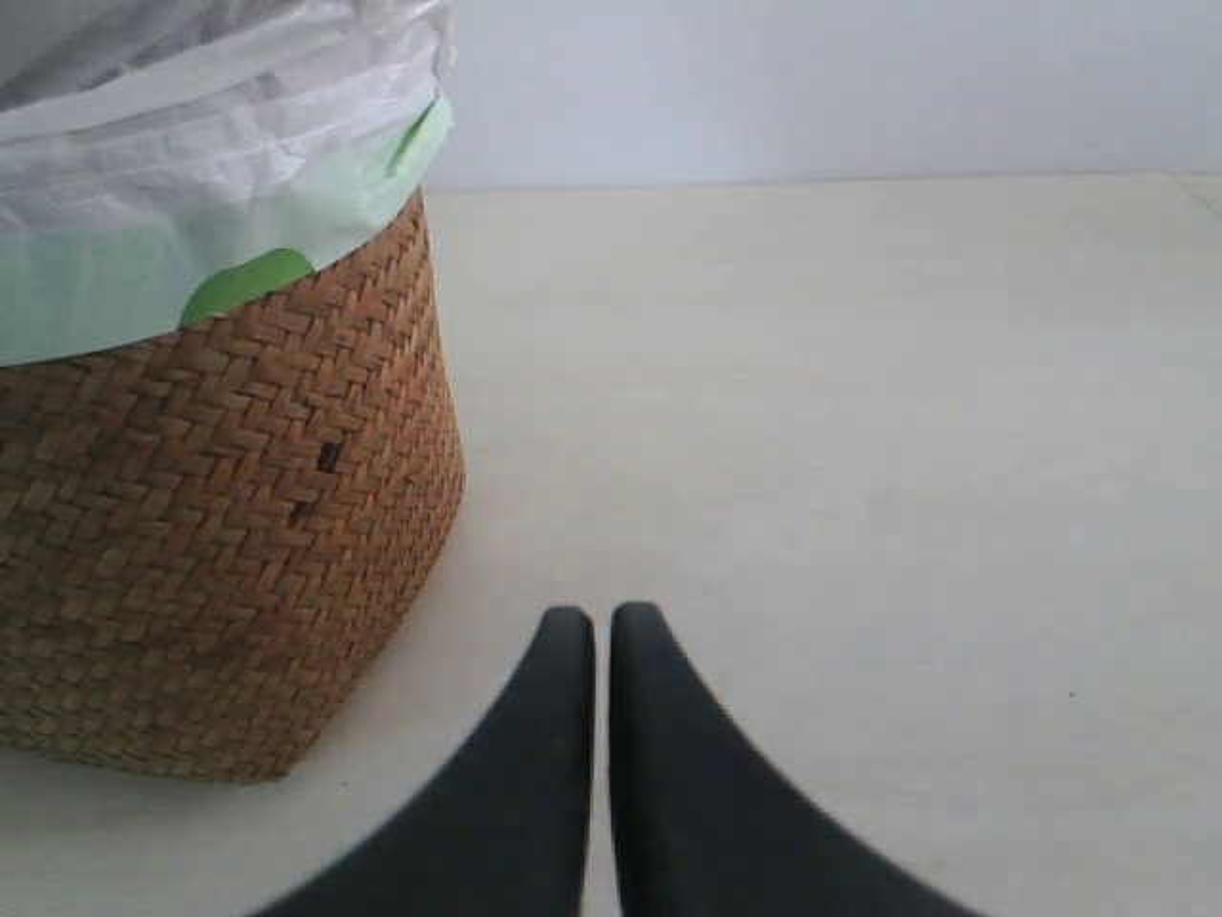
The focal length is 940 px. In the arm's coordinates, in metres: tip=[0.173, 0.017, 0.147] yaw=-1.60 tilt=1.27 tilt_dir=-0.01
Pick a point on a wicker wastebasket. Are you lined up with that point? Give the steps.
Wicker wastebasket: pixel (210, 554)
Spot straight below the gripper: below the image
Error right in the image ≈ -0.104 m
Error up in the image ≈ 0.097 m
Image right, in the arm's axes = (cos(yaw), sin(yaw)) = (cos(-1.60), sin(-1.60)) = (-0.029, -1.000)
Image up, in the arm's axes = (-sin(yaw), cos(yaw)) = (1.000, -0.029)
Move = error right × image right + error up × image up = -0.104 × (-0.029, -1.000) + 0.097 × (1.000, -0.029) = (0.100, 0.101) m
Goal = tip + move = (0.173, 0.017) + (0.100, 0.101) = (0.273, 0.118) m
Length of the move = √(0.100² + 0.101²) = 0.142 m
Lined up (within 0.02 m)? 0.142 ≥ 0.02, so no
